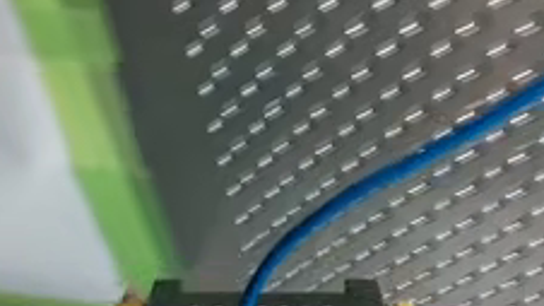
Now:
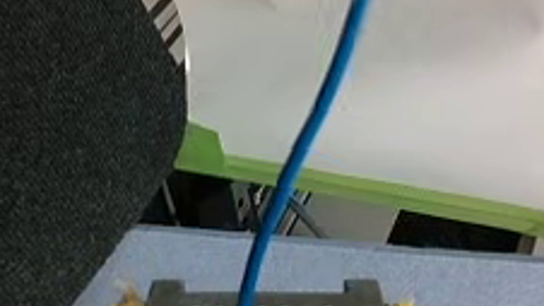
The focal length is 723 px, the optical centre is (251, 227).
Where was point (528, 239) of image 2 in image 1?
out of view
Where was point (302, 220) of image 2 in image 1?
out of view
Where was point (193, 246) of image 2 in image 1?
out of view
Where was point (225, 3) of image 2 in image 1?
out of view
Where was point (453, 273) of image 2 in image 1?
out of view
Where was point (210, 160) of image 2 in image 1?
out of view
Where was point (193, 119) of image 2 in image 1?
out of view
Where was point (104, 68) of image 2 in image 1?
out of view
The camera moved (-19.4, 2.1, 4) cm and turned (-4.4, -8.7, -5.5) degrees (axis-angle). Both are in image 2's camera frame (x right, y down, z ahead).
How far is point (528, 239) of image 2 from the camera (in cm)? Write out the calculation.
Match in image 1: out of view, so can't triangulate
Depth by eye ≈ 48.1 cm
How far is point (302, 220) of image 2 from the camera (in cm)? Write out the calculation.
Match in image 1: out of view, so can't triangulate
Depth by eye ≈ 108.2 cm
